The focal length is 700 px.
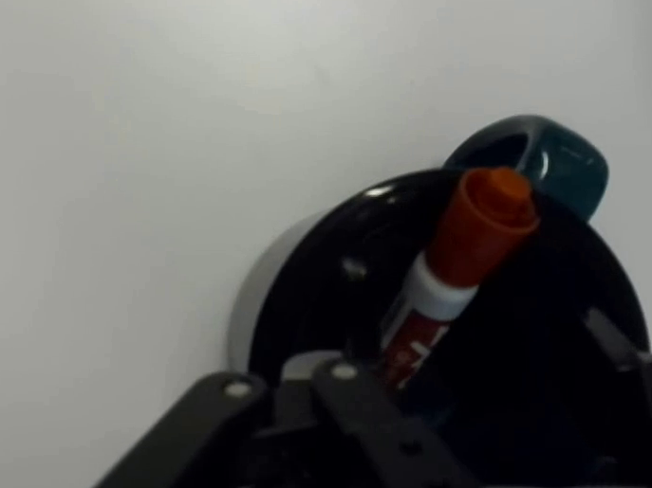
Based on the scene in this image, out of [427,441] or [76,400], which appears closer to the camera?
[427,441]

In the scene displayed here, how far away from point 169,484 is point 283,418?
2.9 centimetres

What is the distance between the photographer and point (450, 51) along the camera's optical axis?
0.263 meters

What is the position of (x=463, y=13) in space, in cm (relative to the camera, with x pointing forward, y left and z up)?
(26.5, -5.2, 8.7)

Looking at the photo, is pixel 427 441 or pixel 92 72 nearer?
pixel 427 441

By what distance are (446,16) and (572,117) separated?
65mm

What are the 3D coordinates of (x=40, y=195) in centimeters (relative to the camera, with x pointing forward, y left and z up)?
(22.7, 9.2, 1.6)

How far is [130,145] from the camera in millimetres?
234

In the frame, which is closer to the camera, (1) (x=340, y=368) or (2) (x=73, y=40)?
(1) (x=340, y=368)

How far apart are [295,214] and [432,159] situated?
0.184 feet

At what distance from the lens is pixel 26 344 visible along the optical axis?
0.226 m

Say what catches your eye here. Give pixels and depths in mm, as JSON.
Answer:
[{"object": "handle", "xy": [573, 172], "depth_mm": 189}]

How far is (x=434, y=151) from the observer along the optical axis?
0.260 m

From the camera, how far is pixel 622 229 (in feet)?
0.928

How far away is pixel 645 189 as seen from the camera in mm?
285

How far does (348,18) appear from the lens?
252mm

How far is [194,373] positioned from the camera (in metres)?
0.238

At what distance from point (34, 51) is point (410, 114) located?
0.424 feet
